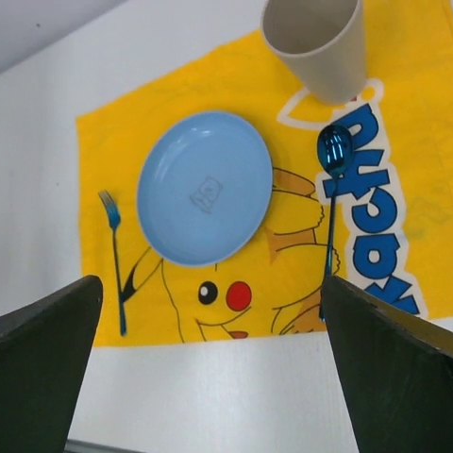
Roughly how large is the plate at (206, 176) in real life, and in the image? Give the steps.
Actual size ~ 19.8 cm
Opposite edges: (169, 260), (240, 118)
Size in pixels = sqrt((240 - 169)**2 + (260 - 118)**2) = 159 px
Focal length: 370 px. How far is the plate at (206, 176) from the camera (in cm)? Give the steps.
Depth = focal length * actual size / size in pixels = 370 * 19.8 / 159 = 46.1 cm
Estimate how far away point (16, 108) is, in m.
0.750
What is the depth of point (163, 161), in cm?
51.4
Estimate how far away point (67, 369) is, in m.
0.114
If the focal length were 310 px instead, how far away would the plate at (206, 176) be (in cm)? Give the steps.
Depth = focal length * actual size / size in pixels = 310 * 19.8 / 159 = 38.6 cm
